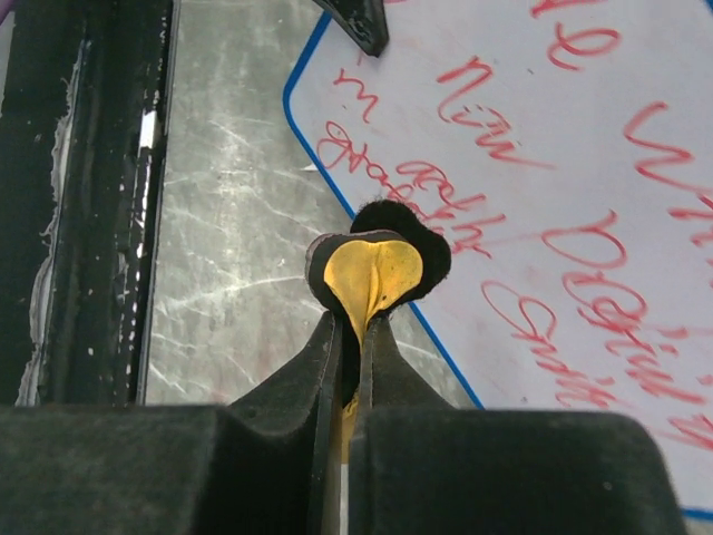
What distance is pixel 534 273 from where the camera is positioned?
223 millimetres

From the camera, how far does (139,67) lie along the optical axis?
0.38 meters

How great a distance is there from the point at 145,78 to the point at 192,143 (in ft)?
0.22

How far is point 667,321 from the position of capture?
188mm

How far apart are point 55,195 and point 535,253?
0.33 meters

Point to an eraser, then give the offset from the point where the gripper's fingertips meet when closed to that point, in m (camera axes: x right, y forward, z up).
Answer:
(377, 268), offset (0.005, -0.015, 0.018)

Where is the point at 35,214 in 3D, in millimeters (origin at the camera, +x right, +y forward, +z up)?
(-232, 355, 38)

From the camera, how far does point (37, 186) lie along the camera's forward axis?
0.36 m

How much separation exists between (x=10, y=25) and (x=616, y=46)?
44.5 centimetres

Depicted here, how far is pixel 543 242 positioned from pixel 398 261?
0.10 metres

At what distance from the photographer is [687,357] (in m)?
0.19

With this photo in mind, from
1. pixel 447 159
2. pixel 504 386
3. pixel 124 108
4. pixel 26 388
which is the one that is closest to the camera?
pixel 447 159

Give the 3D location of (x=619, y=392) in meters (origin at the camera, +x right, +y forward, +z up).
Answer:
(0.124, 0.222, -0.059)

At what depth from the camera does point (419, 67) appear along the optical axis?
213mm

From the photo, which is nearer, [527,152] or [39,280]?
[527,152]

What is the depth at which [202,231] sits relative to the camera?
35.1cm

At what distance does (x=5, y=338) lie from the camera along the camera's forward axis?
0.34 meters

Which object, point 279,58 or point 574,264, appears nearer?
point 574,264
